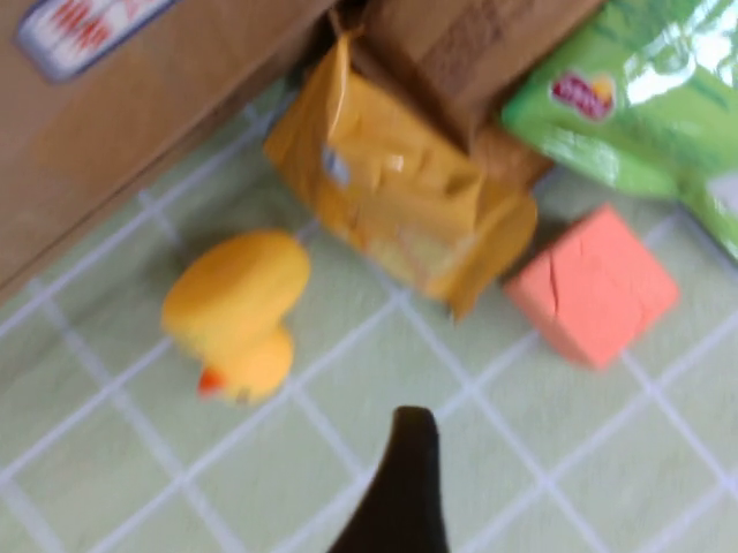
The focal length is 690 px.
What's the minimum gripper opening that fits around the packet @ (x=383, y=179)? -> ~44 mm
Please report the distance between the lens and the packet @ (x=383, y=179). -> ~201 mm
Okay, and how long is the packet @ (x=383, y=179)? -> ~82 mm
